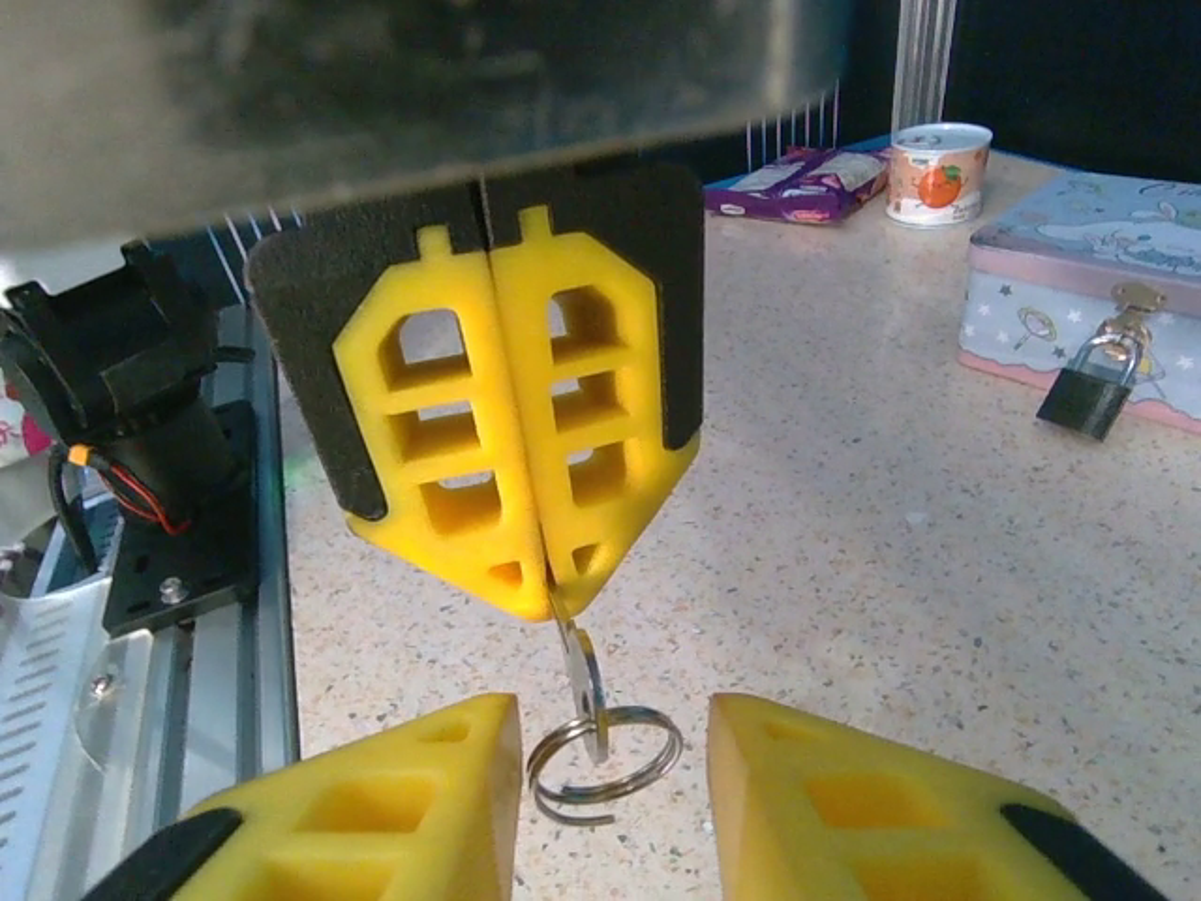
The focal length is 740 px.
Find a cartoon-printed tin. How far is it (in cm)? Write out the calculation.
Location: (935, 160)
Endpoints: (890, 170), (982, 178)
Span in pixels = sqrt((982 - 890)^2 + (178 - 170)^2) = 92 px
Physical span: about 6.9 cm
Distance from the camera = focal length * physical span / span in pixels = 740 * 6.9 / 92 = 55.5 cm
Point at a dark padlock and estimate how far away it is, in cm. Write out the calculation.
Location: (1085, 398)
Endpoints: (1069, 429), (1122, 334)
Span in pixels = sqrt((1122 - 1069)^2 + (429 - 334)^2) = 109 px
Physical span: about 5.2 cm
Distance from the camera = focal length * physical span / span in pixels = 740 * 5.2 / 109 = 35.3 cm
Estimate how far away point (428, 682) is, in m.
0.303
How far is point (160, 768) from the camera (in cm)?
28.6
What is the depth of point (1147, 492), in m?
0.330
